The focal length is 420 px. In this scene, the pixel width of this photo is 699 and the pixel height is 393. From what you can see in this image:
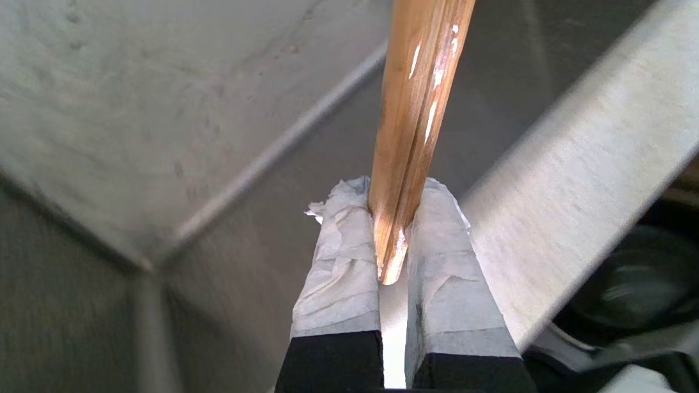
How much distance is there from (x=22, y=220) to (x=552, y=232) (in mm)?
348

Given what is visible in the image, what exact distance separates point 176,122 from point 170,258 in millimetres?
113

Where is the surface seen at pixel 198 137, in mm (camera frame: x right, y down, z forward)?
(-124, -49, 342)

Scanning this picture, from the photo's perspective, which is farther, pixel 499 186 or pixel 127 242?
pixel 127 242

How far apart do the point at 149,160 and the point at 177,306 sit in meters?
0.118

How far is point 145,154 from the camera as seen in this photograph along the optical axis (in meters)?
0.327

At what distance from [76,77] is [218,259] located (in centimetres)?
16.9

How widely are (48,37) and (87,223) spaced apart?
13.7 centimetres

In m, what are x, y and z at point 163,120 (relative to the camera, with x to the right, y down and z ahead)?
(-0.147, -0.060, 0.327)

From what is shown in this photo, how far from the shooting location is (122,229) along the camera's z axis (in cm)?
33.5

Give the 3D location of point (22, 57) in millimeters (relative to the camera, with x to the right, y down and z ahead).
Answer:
(-229, -98, 290)

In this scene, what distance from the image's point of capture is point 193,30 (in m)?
0.326

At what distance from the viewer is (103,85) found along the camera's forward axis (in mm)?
309

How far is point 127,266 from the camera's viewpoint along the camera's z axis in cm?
33.4

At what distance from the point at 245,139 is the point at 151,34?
0.346 feet

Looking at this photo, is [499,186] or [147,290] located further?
[147,290]

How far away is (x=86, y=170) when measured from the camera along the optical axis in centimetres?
31.3

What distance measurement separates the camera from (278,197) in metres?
0.347

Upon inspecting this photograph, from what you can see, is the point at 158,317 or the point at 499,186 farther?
the point at 158,317

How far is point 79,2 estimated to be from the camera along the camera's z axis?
0.960 feet

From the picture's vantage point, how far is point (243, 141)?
362 mm
